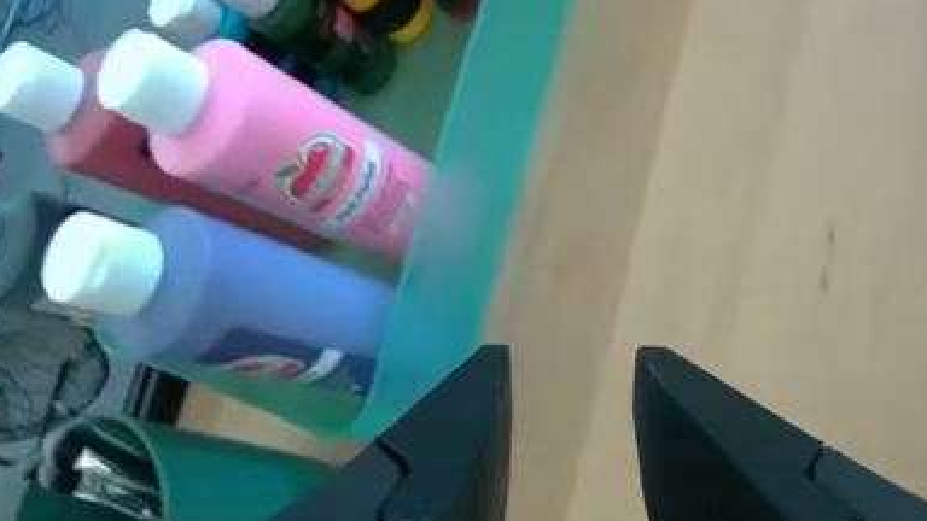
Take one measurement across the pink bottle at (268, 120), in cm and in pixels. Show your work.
Actual size ≈ 4.5 cm
Endpoints: (238, 196), (286, 75)
Apparent size = √((286 - 238)² + (196 - 75)²) = 130 px
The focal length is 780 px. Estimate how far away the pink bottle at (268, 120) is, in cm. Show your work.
Distance = focal length × actual size / apparent size = 780 × 4.5 / 130 = 27.0 cm
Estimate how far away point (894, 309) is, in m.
0.259
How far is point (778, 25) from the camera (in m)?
0.309
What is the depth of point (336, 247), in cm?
32.5
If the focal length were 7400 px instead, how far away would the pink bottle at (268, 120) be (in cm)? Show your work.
Distance = focal length × actual size / apparent size = 7400 × 4.5 / 130 = 256.2 cm
